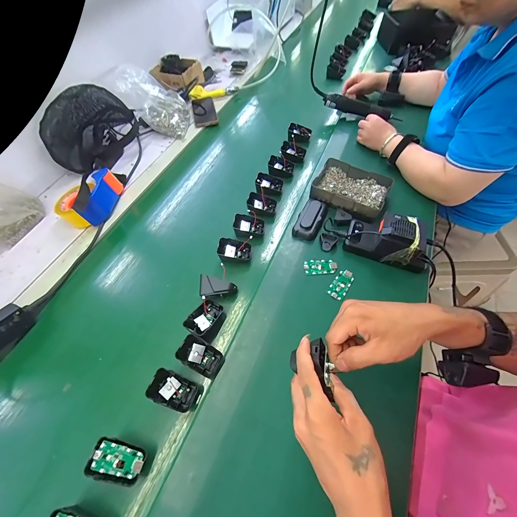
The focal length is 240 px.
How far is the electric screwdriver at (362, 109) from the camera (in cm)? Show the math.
Opposite edges: (323, 101), (401, 120)
Actual span across the view ~ 24.2 cm
Span in pixels = sqrt((401 - 323)**2 + (120 - 101)**2) = 80 px
Depth = focal length * actual span / span in pixels = 240 * 24.2 / 80 = 72.6 cm
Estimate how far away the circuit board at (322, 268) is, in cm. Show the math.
Opposite edges: (303, 267), (337, 267)
Actual span across the view ~ 6.8 cm
Span in pixels = 337 - 303 = 34 px
Depth = focal length * actual span / span in pixels = 240 * 6.8 / 34 = 48.0 cm
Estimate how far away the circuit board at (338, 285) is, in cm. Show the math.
Opposite edges: (348, 270), (333, 298)
Actual span across the view ~ 6.1 cm
Span in pixels = sqrt((348 - 333)**2 + (298 - 270)**2) = 32 px
Depth = focal length * actual span / span in pixels = 240 * 6.1 / 32 = 45.8 cm
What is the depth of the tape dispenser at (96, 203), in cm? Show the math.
Opposite edges: (67, 222), (117, 177)
Actual span across the view ~ 16.6 cm
Span in pixels = sqrt((117 - 67)**2 + (222 - 177)**2) = 67 px
Depth = focal length * actual span / span in pixels = 240 * 16.6 / 67 = 59.5 cm
